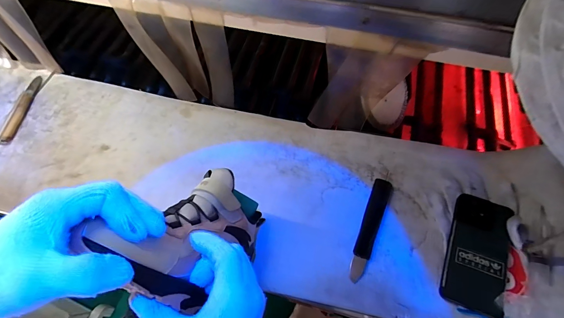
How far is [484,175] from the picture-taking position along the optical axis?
0.508 metres

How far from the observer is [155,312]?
272 mm

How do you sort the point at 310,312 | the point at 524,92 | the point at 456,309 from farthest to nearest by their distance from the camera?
1. the point at 310,312
2. the point at 456,309
3. the point at 524,92

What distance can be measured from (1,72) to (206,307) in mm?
747

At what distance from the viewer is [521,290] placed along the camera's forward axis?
1.326ft

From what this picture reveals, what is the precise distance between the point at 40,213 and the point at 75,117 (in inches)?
17.45

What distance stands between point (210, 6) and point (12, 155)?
0.480 meters

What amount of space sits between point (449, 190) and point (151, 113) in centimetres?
56.4

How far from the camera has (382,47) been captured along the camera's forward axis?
0.384 metres

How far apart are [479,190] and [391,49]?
0.286m

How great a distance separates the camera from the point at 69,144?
557mm

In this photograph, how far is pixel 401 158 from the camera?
0.525 metres

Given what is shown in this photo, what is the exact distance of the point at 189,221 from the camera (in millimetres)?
342

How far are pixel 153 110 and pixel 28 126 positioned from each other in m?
0.240

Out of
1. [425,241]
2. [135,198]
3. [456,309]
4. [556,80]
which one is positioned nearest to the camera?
[556,80]

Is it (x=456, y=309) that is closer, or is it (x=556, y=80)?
(x=556, y=80)

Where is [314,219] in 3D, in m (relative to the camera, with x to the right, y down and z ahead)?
(0.053, 0.098, 0.480)

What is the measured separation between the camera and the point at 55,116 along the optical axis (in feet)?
1.949

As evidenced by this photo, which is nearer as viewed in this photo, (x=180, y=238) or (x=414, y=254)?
(x=180, y=238)

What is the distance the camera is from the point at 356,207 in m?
0.482

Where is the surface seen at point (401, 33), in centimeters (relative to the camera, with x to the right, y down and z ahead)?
(14.5, -15.1, 35.8)

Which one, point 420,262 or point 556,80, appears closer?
point 556,80

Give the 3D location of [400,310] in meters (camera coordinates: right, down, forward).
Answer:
(0.166, 0.213, 0.416)
